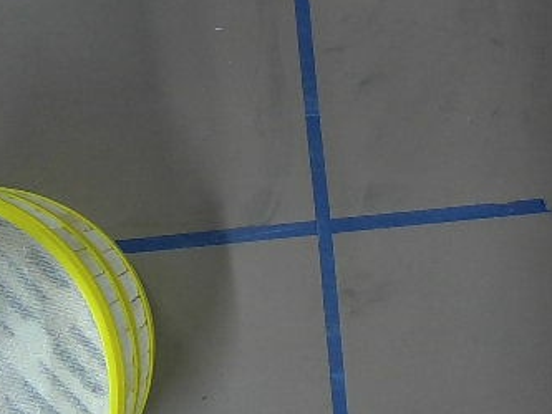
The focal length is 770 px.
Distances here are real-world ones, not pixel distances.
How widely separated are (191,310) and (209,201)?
0.249 feet

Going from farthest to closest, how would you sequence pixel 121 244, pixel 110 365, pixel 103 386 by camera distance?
pixel 121 244
pixel 103 386
pixel 110 365

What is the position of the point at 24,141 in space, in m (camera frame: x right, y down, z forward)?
(-0.171, -0.044, 0.521)

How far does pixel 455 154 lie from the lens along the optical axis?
52.6 cm

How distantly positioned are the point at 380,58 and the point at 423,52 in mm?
30

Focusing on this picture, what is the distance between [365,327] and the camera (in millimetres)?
525

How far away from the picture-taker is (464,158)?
1.726ft

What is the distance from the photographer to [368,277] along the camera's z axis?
0.525 meters

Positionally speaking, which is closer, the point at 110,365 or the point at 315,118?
the point at 110,365

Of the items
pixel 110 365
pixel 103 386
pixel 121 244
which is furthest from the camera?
pixel 121 244

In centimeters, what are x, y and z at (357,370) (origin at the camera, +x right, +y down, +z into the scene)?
(5.6, 11.3, 52.5)

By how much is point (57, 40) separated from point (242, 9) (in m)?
0.127

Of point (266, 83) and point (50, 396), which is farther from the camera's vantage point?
point (266, 83)

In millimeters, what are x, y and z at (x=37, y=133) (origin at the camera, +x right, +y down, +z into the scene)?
(-162, -50, 521)

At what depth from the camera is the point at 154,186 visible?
1.714 feet

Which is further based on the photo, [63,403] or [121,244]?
[121,244]

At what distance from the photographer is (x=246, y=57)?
52.3 cm

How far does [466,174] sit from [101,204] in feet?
0.820

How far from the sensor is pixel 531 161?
0.527 metres

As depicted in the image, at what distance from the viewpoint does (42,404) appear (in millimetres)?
437

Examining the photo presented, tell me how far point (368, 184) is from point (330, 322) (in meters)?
0.098

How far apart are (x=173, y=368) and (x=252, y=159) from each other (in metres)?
0.153

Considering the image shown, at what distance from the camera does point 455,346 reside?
526 mm
